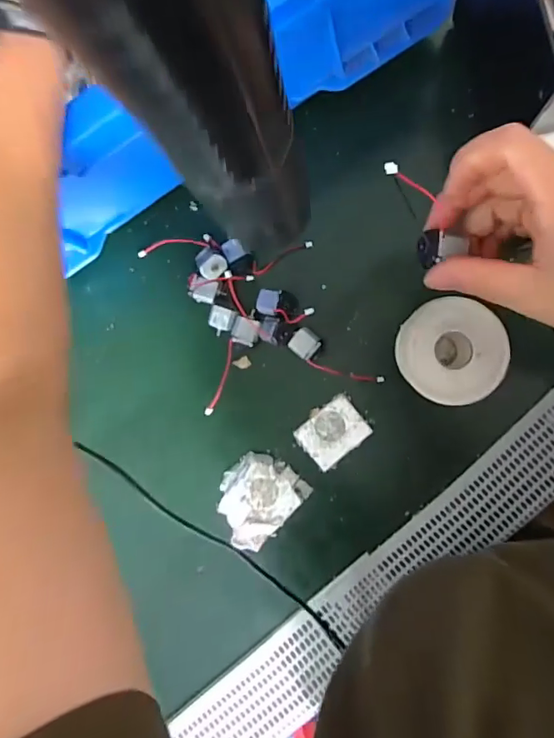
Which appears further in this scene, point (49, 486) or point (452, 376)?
point (452, 376)

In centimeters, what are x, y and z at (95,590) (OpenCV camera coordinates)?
(-6.4, 7.8, 20.0)

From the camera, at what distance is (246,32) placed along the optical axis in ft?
0.302

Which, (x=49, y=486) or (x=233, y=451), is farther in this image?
(x=233, y=451)

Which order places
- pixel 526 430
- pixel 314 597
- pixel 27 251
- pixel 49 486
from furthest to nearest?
1. pixel 314 597
2. pixel 526 430
3. pixel 27 251
4. pixel 49 486

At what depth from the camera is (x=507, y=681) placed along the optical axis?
20.8cm

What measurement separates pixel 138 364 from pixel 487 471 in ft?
0.888

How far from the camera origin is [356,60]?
1.006ft

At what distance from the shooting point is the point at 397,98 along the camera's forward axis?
0.351m

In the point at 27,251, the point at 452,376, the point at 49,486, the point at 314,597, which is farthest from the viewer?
the point at 314,597

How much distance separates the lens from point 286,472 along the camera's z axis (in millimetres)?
376

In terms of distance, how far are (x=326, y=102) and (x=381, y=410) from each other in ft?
0.785

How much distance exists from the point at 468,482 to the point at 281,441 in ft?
0.449

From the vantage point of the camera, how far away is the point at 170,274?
393 mm

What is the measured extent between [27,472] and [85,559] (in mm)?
38

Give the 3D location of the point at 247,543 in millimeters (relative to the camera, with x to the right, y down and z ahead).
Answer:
(-19, 124, 384)

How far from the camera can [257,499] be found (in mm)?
379

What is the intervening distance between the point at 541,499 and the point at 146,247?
340 millimetres

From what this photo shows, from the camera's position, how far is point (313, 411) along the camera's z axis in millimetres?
370

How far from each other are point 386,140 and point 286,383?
0.678 feet

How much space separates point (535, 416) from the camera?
0.337 m

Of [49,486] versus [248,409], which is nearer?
[49,486]

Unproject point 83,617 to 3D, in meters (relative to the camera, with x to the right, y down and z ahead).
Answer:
(-0.066, 0.085, 0.194)
